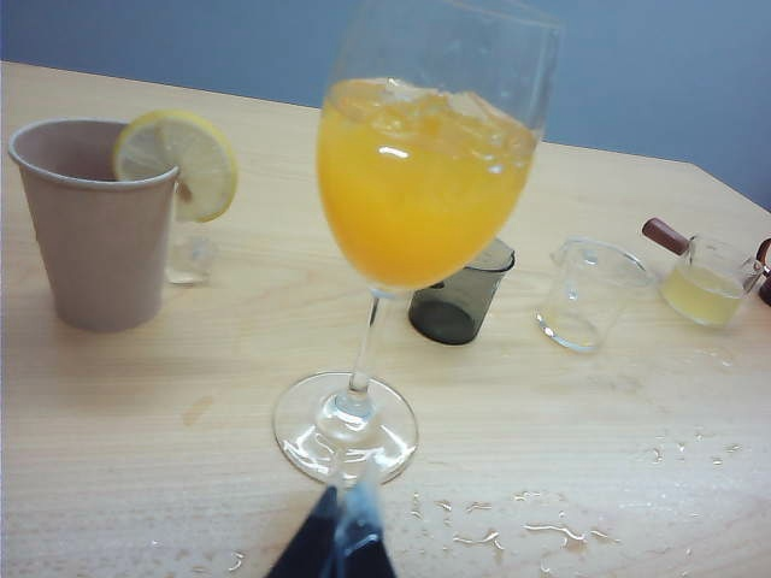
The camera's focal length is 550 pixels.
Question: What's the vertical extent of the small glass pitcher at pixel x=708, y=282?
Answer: Its top is 1.7 in up.

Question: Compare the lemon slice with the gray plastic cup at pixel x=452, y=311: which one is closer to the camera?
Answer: That's the lemon slice.

